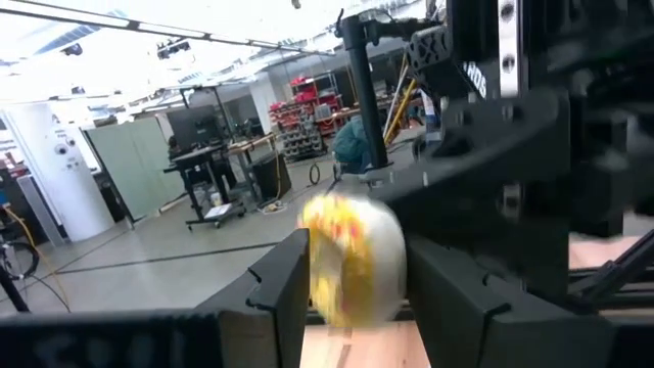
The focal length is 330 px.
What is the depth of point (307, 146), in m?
5.450
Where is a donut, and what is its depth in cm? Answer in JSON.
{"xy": [352, 260], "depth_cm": 9.6}
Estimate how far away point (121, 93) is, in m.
5.125
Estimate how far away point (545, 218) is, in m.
0.121
